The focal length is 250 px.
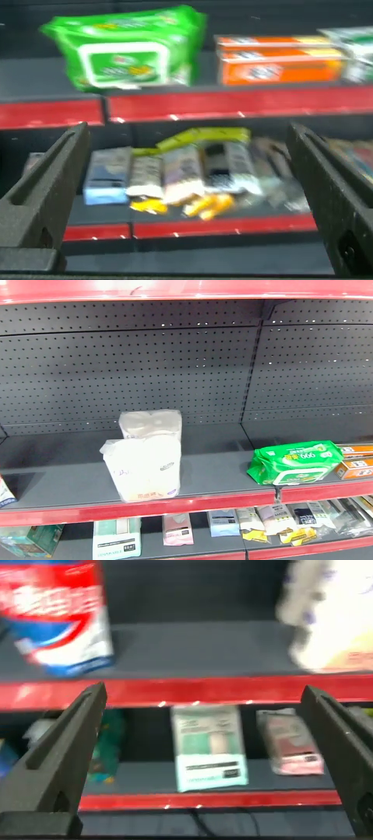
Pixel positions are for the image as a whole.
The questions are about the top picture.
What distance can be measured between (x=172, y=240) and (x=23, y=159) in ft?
1.997

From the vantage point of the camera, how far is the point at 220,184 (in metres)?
0.658

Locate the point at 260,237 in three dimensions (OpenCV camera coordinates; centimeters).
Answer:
(27.8, 37.5, 100.8)

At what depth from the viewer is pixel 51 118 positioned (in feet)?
1.289

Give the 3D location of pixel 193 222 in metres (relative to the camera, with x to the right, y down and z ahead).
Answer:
(0.017, 0.219, 0.680)

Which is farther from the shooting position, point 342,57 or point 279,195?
point 279,195

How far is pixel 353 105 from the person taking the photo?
1.446 ft

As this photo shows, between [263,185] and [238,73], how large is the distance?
0.395 metres

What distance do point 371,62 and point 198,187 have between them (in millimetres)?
432

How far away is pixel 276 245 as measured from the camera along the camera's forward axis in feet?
3.307

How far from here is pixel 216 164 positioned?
70.3 centimetres

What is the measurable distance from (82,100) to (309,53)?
1.173 feet

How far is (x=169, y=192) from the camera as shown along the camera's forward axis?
27.36 inches

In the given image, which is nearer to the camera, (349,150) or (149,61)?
(149,61)

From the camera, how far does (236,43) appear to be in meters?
0.425

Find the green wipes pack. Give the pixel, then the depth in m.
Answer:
[125,47], 0.333 m

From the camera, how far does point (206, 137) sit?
0.784 m

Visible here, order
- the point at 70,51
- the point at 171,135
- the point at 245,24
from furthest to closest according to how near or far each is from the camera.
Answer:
1. the point at 171,135
2. the point at 245,24
3. the point at 70,51
